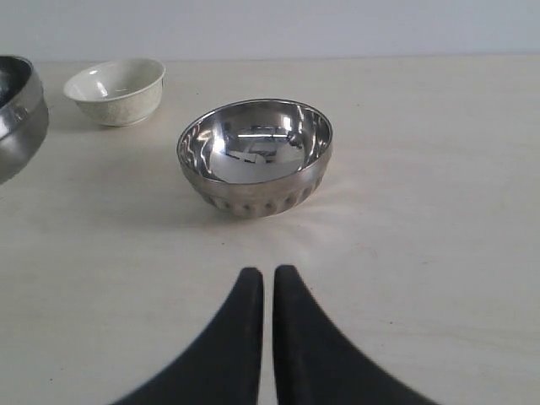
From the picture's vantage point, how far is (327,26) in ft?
2.037

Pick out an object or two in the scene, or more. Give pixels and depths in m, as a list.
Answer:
- ribbed steel bowl (256,156): 0.382 m

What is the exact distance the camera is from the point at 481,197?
373 millimetres

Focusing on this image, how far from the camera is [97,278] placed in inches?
13.35

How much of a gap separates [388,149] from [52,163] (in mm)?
379

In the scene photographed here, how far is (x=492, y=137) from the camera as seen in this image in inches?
17.47

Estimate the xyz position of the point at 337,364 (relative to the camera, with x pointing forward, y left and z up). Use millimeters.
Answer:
(70, -12, -30)

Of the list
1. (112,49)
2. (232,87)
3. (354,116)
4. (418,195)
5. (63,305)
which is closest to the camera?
(63,305)

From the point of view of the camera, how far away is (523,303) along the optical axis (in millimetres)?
287

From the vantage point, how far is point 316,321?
0.085 meters

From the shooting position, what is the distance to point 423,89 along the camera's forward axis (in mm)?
542

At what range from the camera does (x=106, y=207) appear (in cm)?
41.1

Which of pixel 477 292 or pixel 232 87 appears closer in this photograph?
pixel 477 292

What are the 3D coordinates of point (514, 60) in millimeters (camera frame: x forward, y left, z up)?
(588, -344, 175)

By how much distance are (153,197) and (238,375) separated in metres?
0.368

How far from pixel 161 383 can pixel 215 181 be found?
25.1 centimetres

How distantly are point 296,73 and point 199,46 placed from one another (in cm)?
17.4

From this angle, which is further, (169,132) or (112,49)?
(112,49)
